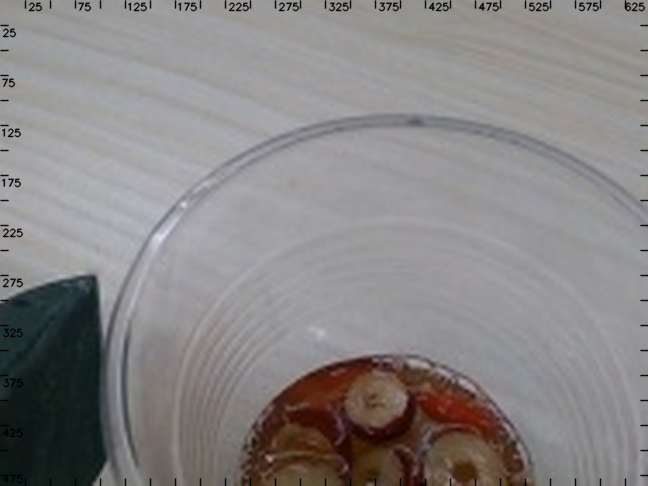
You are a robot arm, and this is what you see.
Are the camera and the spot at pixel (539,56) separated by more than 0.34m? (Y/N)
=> N.
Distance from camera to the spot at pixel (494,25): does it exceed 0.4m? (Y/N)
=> N.
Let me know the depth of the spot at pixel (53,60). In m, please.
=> 0.241m.
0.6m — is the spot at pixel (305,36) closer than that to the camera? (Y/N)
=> Y.
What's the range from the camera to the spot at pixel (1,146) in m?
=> 0.221m.
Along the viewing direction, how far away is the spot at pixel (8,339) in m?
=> 0.077m.
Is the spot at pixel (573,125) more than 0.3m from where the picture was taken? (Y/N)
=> N.
